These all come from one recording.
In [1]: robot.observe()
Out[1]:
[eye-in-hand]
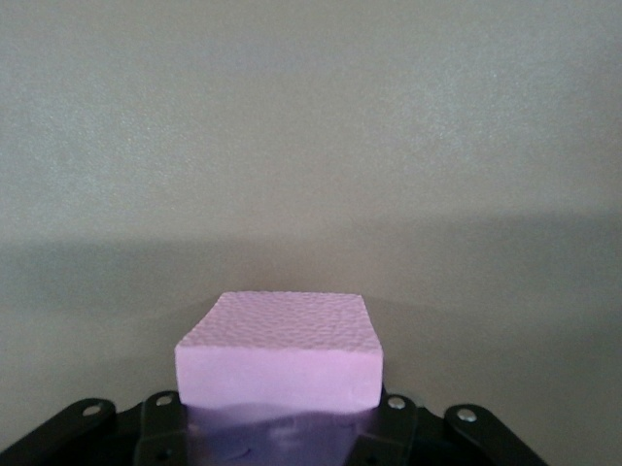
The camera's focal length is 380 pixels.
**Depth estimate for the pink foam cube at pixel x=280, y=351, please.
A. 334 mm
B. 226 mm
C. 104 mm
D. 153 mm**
C

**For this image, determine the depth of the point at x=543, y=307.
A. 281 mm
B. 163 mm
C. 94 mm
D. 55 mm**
B

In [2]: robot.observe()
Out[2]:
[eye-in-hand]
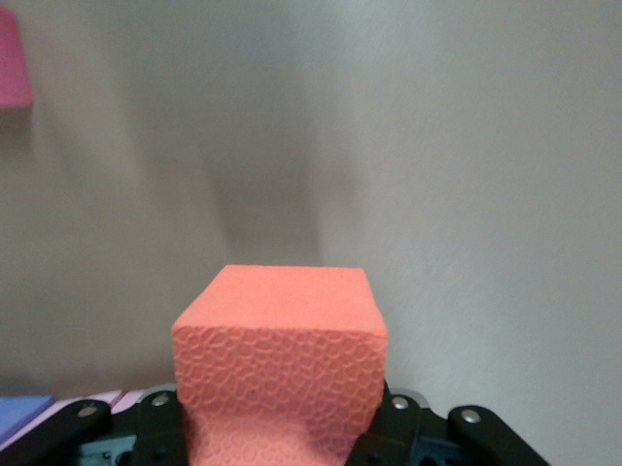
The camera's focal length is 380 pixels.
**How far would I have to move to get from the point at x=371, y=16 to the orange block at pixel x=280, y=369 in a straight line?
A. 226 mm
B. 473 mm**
A

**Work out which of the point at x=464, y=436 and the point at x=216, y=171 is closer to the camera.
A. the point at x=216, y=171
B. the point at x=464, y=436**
B

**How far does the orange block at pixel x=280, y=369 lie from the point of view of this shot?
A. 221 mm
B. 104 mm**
B

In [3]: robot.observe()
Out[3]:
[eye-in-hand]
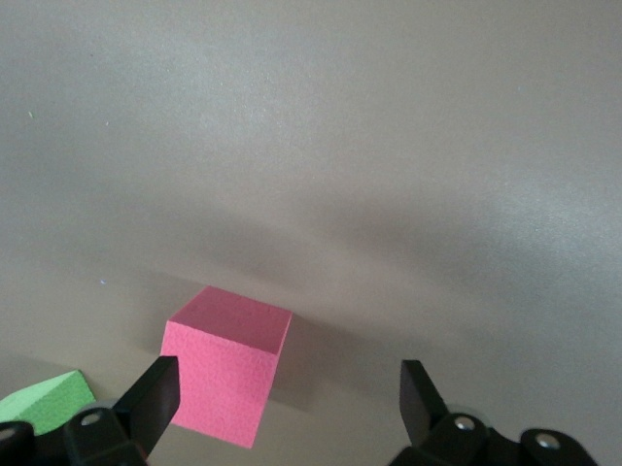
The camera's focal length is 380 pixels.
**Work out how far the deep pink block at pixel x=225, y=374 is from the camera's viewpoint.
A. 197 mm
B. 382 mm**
A

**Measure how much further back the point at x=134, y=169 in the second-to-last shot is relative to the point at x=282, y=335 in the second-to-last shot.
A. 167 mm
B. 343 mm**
A

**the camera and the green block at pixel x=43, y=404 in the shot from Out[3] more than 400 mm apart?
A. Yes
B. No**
B

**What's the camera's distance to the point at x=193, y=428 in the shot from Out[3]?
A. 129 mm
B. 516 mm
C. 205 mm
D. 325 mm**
C

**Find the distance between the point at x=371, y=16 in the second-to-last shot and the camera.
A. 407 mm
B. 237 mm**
B

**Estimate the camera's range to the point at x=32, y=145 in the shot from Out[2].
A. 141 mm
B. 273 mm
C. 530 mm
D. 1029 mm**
B

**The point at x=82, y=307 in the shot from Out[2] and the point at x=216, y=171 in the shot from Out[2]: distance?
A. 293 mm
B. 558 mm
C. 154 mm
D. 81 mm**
C

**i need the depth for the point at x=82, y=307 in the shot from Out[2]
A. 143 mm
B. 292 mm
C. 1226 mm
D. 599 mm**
B

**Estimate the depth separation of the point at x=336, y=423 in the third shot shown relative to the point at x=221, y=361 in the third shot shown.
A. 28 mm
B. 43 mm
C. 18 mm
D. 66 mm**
D

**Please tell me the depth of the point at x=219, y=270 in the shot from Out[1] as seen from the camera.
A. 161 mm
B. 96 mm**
A

